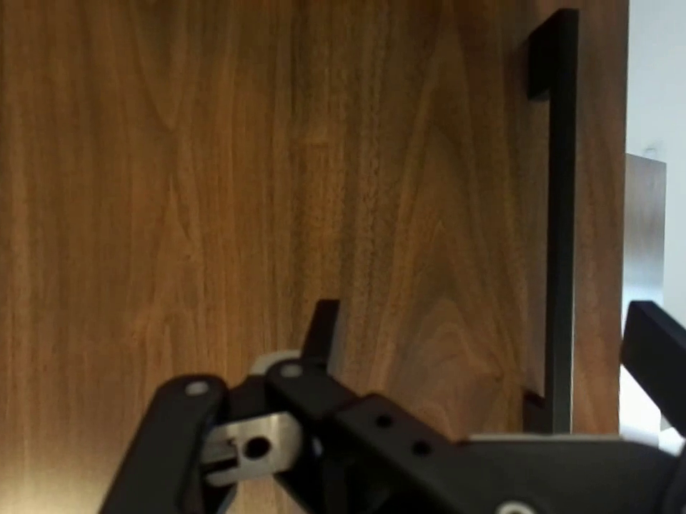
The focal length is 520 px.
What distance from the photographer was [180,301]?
0.240 metres

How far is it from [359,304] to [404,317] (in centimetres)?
2.3

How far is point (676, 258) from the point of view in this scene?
2.177 meters

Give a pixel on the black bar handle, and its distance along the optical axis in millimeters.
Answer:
[561, 235], 222 millimeters

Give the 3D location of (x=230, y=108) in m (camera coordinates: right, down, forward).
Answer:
(-0.050, -0.066, 0.240)

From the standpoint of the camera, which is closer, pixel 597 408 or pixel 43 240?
pixel 43 240

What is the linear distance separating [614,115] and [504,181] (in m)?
0.068

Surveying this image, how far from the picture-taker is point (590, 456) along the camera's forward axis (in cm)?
8.8

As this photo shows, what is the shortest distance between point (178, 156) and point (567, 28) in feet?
0.588

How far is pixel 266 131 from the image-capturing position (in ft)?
0.792

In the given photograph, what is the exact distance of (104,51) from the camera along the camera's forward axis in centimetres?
23.4

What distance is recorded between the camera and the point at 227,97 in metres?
0.240

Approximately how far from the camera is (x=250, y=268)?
0.794 feet

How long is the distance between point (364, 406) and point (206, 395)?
0.108 feet

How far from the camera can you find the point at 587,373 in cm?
25.5

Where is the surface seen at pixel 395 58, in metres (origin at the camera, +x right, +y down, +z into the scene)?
(0.025, -0.093, 0.246)

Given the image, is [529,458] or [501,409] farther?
[501,409]

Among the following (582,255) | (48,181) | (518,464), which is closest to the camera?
(518,464)
